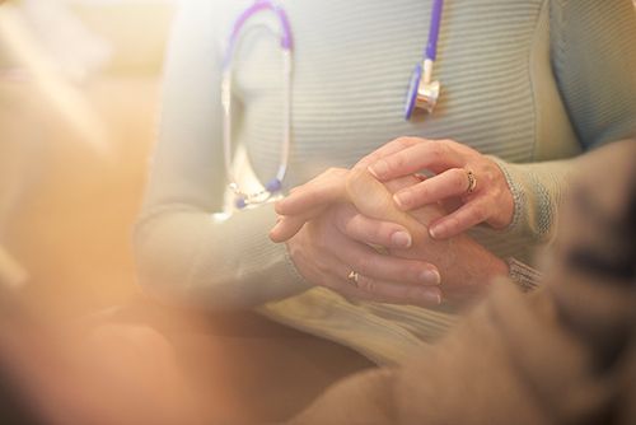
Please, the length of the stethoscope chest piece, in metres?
around 0.046 meters
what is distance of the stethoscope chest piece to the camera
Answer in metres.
around 0.737 meters
